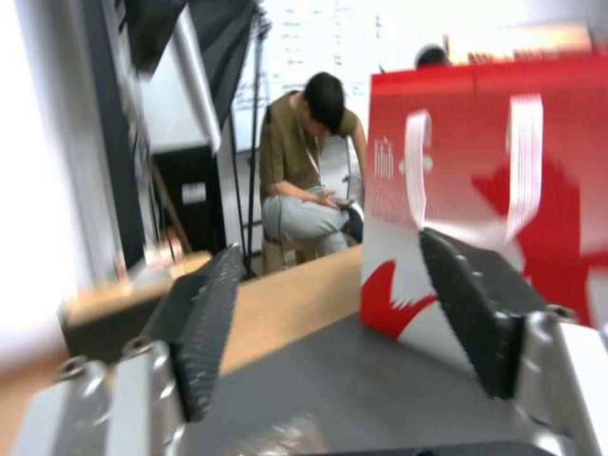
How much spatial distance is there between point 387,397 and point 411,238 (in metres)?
0.153

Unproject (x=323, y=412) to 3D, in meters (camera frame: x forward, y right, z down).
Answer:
(0.371, 0.024, 0.165)

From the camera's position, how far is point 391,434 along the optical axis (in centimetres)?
33.0

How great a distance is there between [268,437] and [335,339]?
16.3 cm

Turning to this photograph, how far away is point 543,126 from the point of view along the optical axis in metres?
0.285

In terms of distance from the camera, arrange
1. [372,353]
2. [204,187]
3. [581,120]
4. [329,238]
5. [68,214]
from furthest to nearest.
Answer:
[204,187] → [329,238] → [68,214] → [372,353] → [581,120]

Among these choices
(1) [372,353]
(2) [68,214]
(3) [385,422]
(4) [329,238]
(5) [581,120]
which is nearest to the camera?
(5) [581,120]

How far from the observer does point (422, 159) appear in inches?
14.42

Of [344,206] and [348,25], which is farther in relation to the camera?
[348,25]

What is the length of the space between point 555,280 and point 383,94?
0.242 metres

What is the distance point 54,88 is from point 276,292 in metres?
0.553

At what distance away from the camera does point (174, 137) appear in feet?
7.653

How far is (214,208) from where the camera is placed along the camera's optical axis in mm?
2531

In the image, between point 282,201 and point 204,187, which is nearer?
point 282,201

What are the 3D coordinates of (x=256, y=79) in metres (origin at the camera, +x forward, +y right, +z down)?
(2.364, -0.360, -0.872)

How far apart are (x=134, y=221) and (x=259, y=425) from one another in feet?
1.529

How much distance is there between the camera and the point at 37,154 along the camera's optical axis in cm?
48.0

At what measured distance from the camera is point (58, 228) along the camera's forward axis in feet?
1.681

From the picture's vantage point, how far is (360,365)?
0.423 metres

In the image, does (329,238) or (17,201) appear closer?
(17,201)

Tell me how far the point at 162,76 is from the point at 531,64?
2.402m

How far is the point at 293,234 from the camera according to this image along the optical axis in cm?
154.0

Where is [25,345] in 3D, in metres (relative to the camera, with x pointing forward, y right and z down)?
(0.450, -0.411, 0.127)
